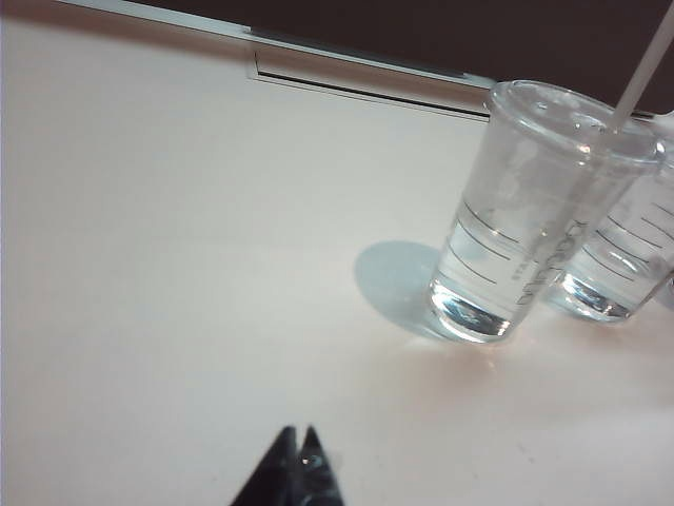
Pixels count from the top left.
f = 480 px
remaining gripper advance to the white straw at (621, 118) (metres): 0.172
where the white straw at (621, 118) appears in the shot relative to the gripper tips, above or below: above
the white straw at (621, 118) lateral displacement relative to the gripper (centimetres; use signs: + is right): 14.1
